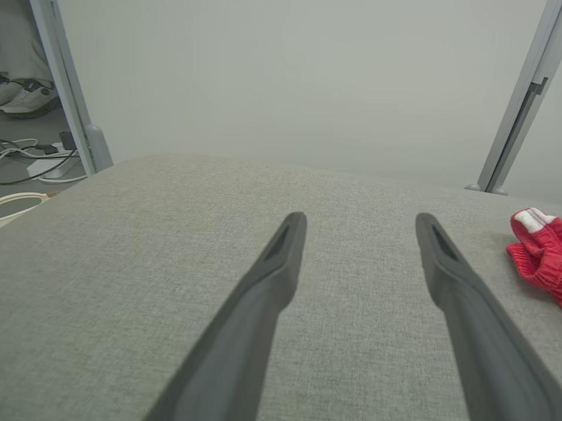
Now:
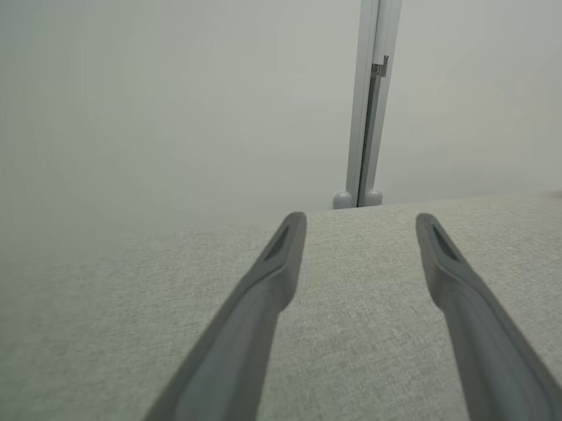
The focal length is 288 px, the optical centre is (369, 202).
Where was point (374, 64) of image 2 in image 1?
[532, 83]
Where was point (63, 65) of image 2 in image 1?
[320, 61]
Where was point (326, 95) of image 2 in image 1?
[485, 103]
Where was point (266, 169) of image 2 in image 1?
[422, 153]
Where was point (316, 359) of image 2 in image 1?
[484, 250]
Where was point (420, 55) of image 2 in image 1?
out of view
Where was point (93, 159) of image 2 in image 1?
[317, 123]
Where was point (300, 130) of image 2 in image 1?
[456, 127]
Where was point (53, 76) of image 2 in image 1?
[312, 66]
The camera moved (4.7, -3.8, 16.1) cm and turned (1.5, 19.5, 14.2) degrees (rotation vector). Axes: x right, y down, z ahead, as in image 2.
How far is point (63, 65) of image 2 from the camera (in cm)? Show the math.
Match in image 1: (320, 61)
Lens distortion: too large to triangulate
Depth by eye ≈ 35.7 cm
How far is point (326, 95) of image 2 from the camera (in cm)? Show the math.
Match in image 1: (485, 103)
Lens distortion: small
With the camera's turn undone = (485, 103) rotated by (-1.5, -19.5, -14.2) degrees = (357, 105)
Parallax in x = 357 − 326 = 31 px
Pixels from centre = 357 − 369 = -12 px
Depth = (focal length × move right − pixels from centre × move ahead) ÷ parallax = (288 × 4.7 − (-12) × 16.1) ÷ 31 = (1353.6 − (-193.2)) ÷ 31 = 1546.8 ÷ 31 = 49.9 cm
